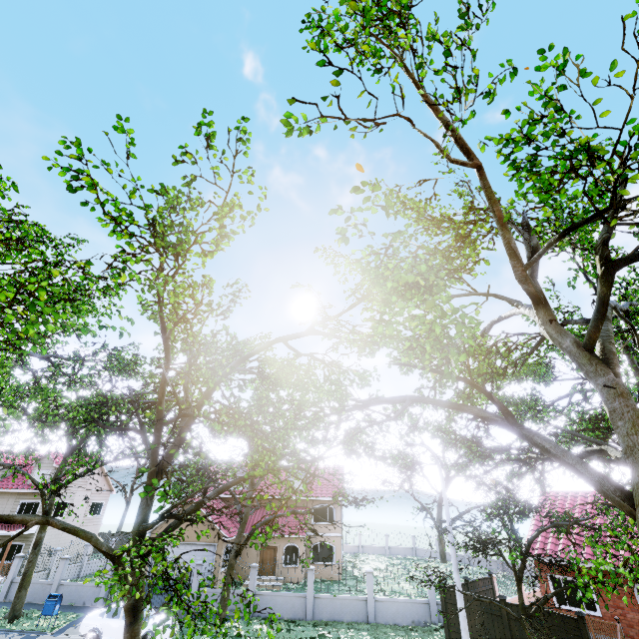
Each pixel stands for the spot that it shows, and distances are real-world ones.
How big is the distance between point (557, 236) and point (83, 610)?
30.2m

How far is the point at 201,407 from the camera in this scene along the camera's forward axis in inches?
424

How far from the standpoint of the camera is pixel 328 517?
30359mm

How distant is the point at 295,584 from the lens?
2573 centimetres

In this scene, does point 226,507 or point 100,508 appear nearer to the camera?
point 226,507

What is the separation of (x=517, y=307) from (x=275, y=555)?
29.4 meters

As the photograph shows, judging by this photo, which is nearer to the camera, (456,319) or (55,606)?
(456,319)

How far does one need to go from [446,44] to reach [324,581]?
1378 inches

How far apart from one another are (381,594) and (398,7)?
3212 centimetres

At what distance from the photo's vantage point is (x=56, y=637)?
16.1 meters

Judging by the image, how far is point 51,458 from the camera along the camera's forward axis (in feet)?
96.1

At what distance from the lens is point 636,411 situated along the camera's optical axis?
15.6ft

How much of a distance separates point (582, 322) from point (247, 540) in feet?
68.2

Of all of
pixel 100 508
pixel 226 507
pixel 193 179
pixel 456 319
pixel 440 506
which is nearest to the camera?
pixel 456 319

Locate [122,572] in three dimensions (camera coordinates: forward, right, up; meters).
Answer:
(5.96, -3.68, -4.72)

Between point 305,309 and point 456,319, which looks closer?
point 456,319

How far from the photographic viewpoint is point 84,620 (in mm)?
15844

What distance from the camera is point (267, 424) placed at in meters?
9.70

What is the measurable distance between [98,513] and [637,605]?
42.5 meters

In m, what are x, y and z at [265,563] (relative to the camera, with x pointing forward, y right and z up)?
(27.34, -4.66, -20.89)

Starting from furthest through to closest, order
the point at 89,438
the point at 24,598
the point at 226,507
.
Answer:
the point at 24,598, the point at 89,438, the point at 226,507

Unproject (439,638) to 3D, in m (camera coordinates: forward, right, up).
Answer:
(16.52, 6.22, -16.49)

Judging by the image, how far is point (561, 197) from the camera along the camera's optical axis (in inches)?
190
